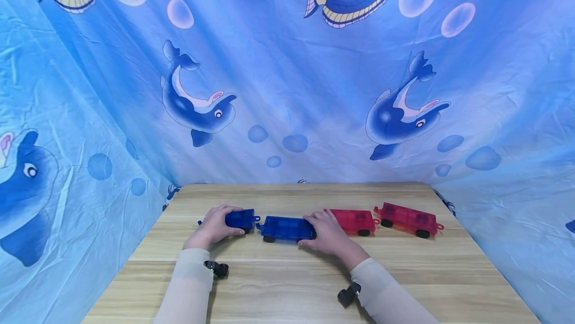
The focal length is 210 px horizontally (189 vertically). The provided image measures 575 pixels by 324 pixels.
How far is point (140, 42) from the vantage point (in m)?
0.515

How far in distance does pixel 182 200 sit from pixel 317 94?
2.153 feet

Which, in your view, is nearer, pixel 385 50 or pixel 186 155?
pixel 385 50

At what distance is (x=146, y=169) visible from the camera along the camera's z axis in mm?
693

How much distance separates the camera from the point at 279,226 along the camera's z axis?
63.2cm

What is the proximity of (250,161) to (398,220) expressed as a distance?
549 mm

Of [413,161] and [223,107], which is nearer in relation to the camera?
[223,107]

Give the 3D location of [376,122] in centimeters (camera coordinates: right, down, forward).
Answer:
(24.5, -12.7, 60.4)

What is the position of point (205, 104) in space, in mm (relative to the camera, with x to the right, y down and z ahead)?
(-261, -189, 624)

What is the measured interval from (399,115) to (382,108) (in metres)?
0.063

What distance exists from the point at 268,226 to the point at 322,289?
0.759ft

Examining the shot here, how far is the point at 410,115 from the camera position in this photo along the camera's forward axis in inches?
23.37

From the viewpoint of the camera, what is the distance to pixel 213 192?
84.1cm

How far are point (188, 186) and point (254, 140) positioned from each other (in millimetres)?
395

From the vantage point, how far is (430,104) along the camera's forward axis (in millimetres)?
579

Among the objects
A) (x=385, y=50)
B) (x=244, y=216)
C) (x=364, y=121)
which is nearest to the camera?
(x=385, y=50)

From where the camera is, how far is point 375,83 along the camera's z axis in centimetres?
52.4

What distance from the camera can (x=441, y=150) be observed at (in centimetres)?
67.4

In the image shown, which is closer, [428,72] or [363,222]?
[428,72]

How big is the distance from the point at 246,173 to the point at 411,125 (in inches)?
23.86

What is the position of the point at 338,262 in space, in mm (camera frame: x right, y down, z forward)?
(126, 306, 568)

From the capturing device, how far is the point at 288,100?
1.975ft

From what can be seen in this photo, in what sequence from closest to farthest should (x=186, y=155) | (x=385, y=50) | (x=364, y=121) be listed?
1. (x=385, y=50)
2. (x=364, y=121)
3. (x=186, y=155)
